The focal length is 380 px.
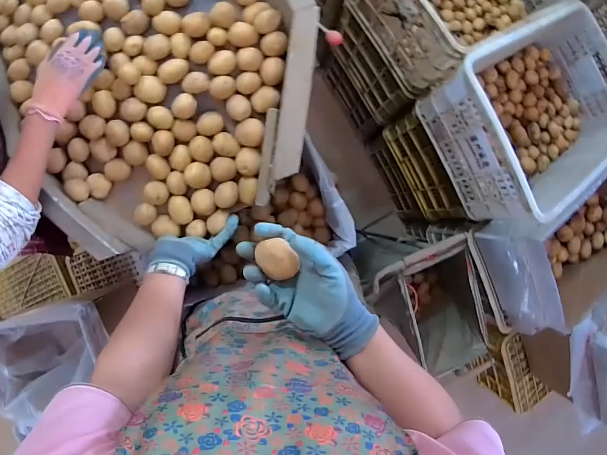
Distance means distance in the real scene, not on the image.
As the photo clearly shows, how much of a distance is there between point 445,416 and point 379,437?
165mm

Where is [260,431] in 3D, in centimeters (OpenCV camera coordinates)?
(-3.0, 17.2, 28.1)

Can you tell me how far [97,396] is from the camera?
0.29m

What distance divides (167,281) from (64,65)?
1.167 ft

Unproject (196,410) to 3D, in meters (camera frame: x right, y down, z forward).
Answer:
(-0.087, 0.162, 0.291)

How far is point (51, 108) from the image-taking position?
0.43 meters

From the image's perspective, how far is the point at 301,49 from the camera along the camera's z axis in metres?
0.52

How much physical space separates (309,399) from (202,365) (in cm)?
12.4

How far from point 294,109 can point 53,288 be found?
1128 millimetres

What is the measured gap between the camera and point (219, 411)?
293mm

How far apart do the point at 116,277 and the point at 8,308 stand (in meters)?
0.53

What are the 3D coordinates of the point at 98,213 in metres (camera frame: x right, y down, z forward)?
(-0.352, -0.019, 0.584)

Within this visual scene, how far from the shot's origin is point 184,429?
0.874ft

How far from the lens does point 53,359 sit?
3.222ft

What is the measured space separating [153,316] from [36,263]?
1.04 m

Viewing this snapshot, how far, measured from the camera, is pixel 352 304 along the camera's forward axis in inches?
17.29

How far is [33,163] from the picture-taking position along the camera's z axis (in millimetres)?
435

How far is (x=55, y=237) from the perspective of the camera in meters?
0.66
